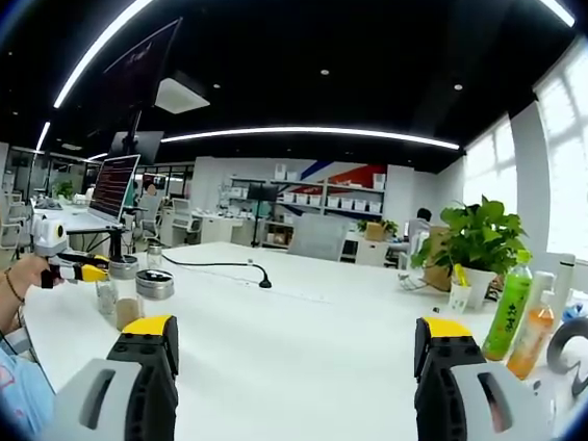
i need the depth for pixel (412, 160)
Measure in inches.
roughly 188.8in
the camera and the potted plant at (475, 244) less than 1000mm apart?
yes
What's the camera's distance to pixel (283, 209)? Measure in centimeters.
roughly 560.9cm
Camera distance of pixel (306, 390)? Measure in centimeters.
roughly 21.9cm
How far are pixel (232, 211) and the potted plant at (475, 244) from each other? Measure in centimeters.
roughly 557.7cm
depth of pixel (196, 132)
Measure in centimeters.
roughly 424.7cm
